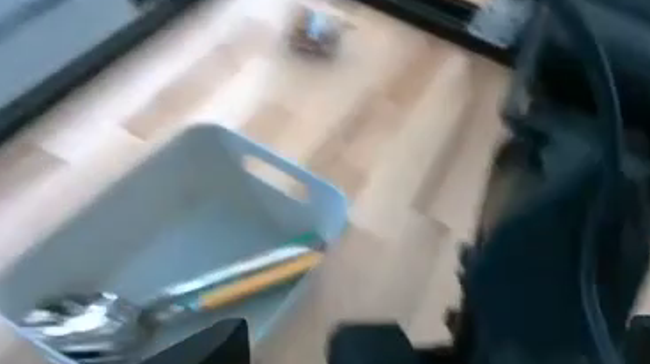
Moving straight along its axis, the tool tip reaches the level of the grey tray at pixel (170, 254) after 12.2 inches.
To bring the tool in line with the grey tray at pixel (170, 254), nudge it left.
